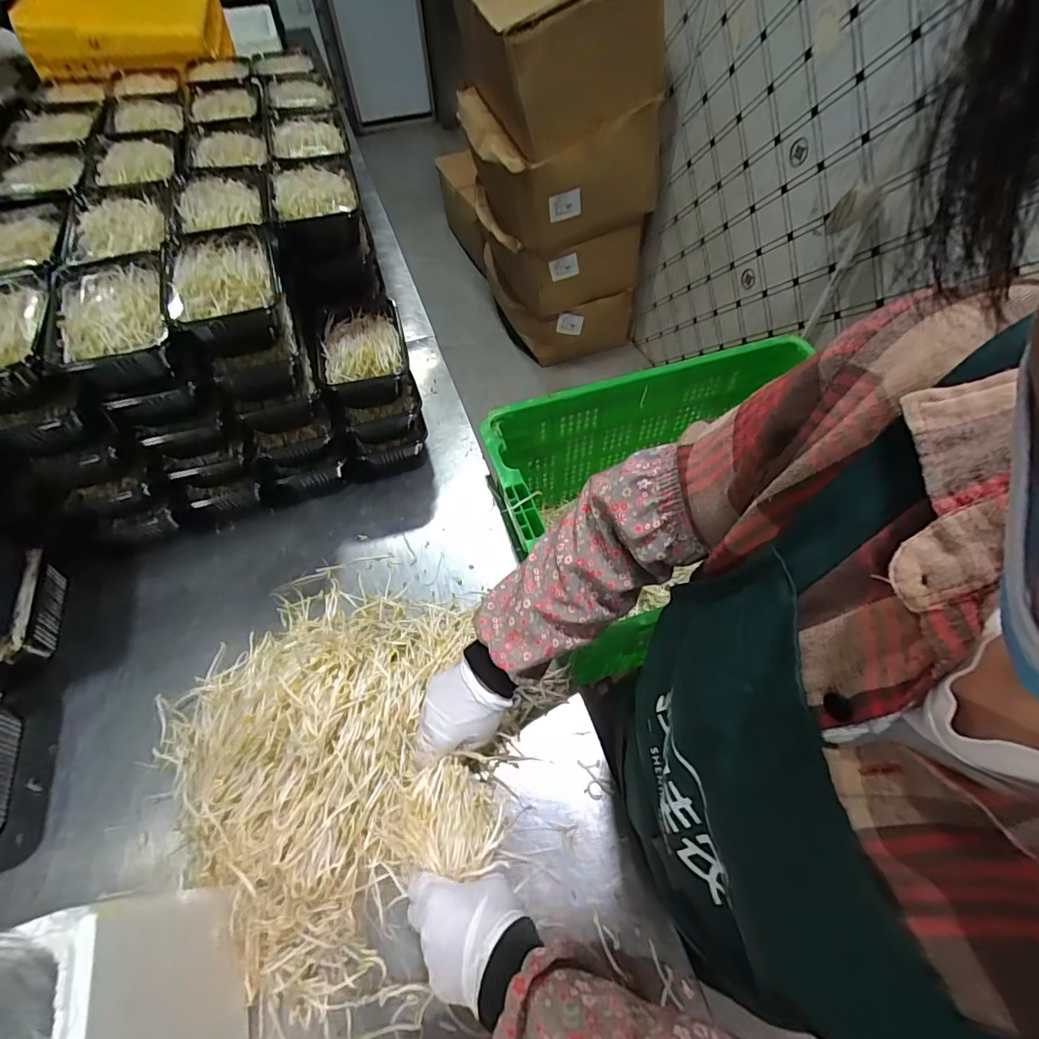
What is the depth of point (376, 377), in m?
0.68
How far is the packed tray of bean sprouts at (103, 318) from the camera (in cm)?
56.6
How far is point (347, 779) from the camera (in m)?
0.52
